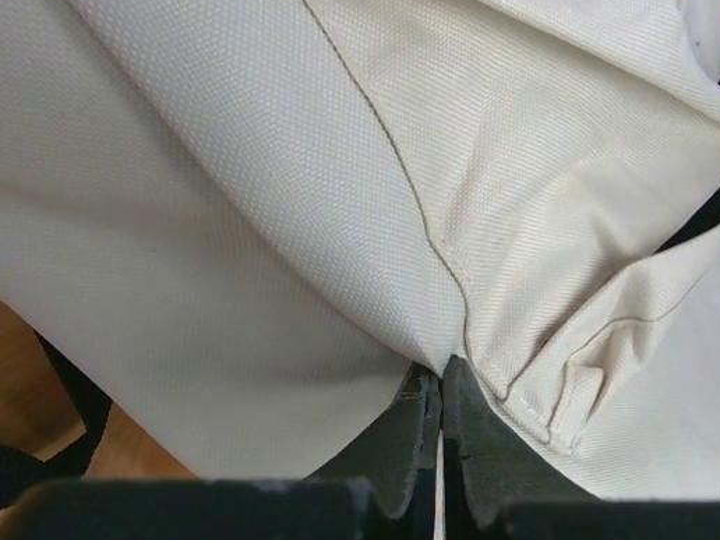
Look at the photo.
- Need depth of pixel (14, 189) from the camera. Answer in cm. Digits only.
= 12.3
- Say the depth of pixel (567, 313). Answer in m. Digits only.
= 0.161
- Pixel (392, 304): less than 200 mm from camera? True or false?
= true
